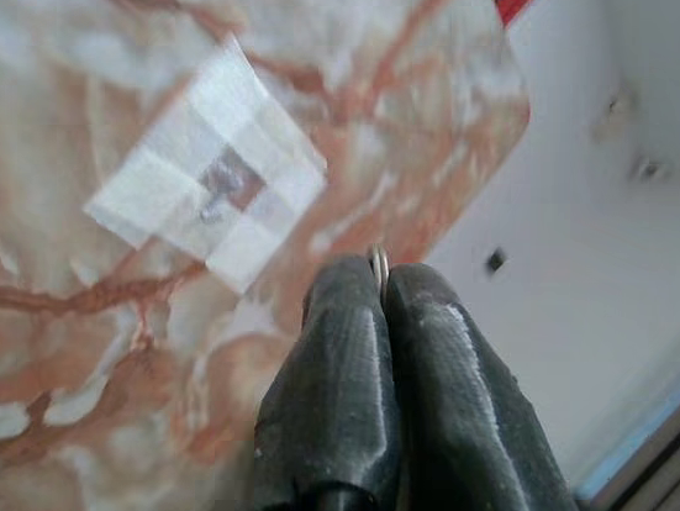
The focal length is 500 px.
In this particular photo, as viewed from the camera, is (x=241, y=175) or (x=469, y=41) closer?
(x=241, y=175)

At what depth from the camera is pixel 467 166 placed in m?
0.363

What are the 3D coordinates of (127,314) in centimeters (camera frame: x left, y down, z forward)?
(10.9, 3.0, 25.1)

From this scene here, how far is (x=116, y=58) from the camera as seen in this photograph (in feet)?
0.653

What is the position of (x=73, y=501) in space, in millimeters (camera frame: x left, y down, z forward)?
(155, 143, 283)

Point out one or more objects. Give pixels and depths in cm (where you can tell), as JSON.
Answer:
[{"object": "thin metal key ring", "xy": [379, 257]}, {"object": "taped hook", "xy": [228, 184], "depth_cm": 25.4}]

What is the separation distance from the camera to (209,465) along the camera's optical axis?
338mm

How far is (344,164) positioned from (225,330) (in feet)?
0.399

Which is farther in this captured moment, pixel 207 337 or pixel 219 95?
pixel 207 337

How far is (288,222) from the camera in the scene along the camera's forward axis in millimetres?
287

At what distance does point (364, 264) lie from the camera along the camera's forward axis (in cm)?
9.0

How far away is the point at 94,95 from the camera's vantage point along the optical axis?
0.200 m

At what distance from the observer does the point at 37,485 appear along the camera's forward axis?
0.264 meters

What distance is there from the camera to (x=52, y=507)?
27.6 centimetres

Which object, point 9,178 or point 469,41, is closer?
point 9,178

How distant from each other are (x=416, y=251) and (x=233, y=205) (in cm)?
16.2

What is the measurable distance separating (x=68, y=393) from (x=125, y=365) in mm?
29
